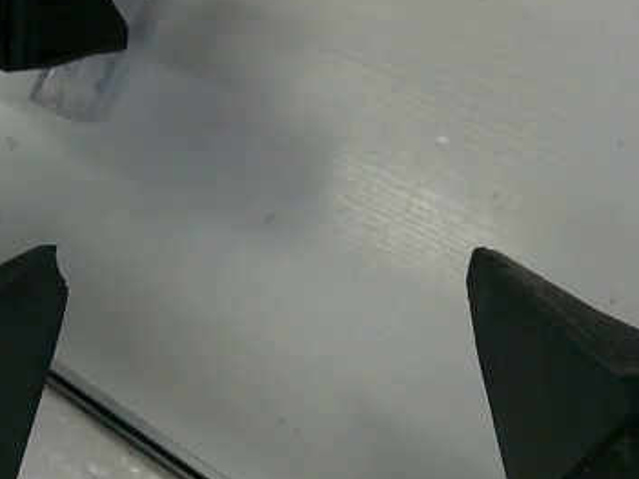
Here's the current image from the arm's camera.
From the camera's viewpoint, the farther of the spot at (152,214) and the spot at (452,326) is the spot at (152,214).
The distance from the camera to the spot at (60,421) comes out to 342 mm.
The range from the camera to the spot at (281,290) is 319 mm.
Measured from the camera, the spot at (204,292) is 331 mm away.
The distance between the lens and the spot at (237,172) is 336 mm.
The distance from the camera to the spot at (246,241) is 329 mm.
